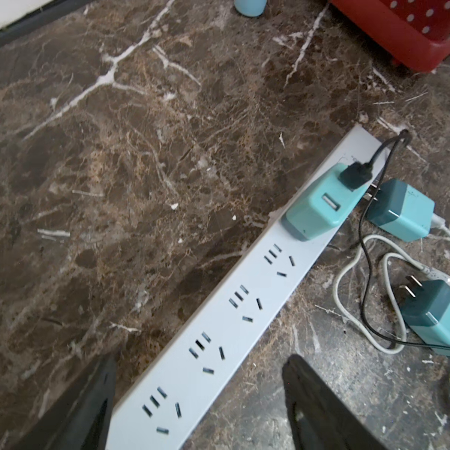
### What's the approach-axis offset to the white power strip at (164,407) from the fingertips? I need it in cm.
about 3.1 cm

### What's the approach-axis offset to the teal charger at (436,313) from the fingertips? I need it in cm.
about 9.0 cm

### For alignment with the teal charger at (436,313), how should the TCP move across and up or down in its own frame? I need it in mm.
right 196 mm, down 65 mm

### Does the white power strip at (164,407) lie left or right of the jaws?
left

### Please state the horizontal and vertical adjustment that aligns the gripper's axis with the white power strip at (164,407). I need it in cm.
left 2.1 cm, down 8.0 cm

